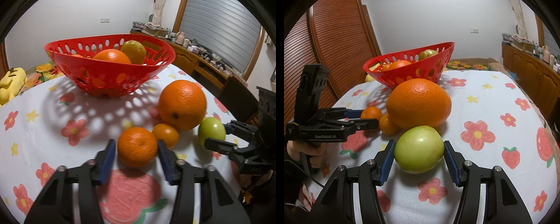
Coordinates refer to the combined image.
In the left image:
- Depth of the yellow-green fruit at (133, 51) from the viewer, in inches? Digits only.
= 7.3
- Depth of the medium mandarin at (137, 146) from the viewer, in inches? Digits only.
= 3.9
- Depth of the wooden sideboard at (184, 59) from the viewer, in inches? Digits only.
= 46.7
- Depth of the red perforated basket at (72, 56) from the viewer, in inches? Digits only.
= 3.0
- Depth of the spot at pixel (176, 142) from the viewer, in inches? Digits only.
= 5.0
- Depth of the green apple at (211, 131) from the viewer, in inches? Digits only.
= 5.0
